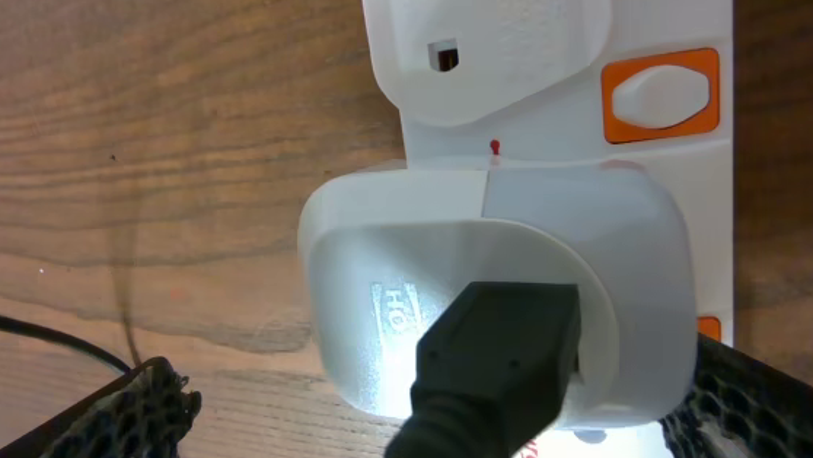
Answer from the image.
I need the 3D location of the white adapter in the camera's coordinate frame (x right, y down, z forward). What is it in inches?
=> (0.9, 0.2, 2.7)
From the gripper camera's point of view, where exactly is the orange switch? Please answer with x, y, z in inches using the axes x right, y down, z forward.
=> (1.9, -0.8, 3.4)
